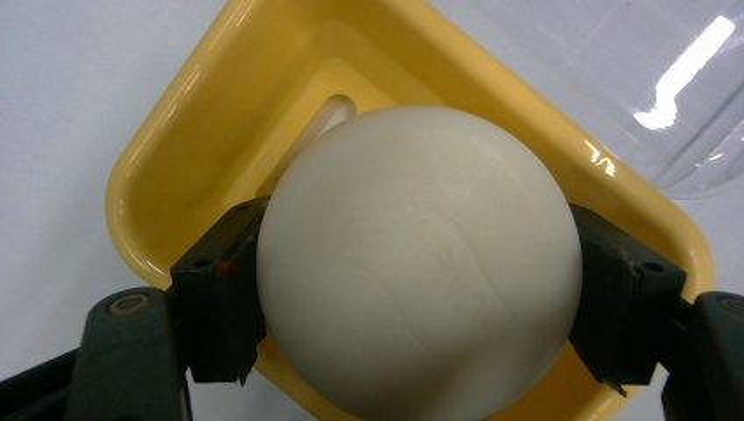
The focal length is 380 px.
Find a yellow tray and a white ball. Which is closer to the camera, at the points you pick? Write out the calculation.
Yellow tray: pixel (288, 53), depth ≈ 10.2 cm
White ball: pixel (420, 251), depth ≈ 6.5 cm
Comparison: 6.5 < 10.2
Closer to the camera: white ball
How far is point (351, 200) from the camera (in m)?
0.068
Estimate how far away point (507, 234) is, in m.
0.067
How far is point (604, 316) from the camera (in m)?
0.070
